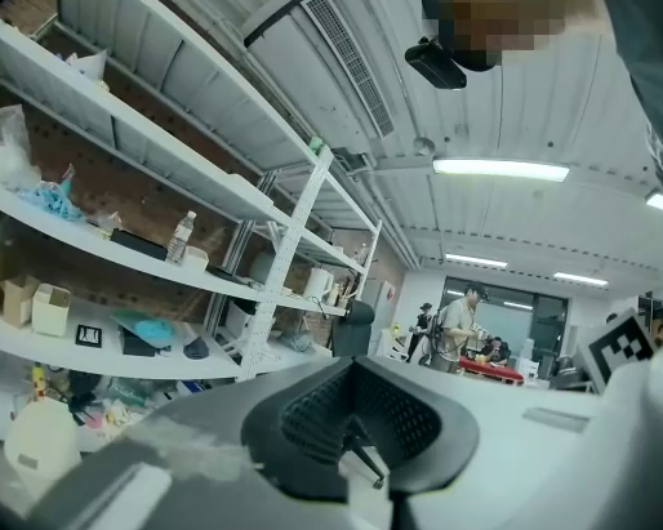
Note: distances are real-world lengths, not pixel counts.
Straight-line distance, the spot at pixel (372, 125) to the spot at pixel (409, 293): 4.1 m.
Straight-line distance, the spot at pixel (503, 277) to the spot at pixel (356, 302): 4.5 m.
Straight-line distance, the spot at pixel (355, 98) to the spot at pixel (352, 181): 0.9 m.
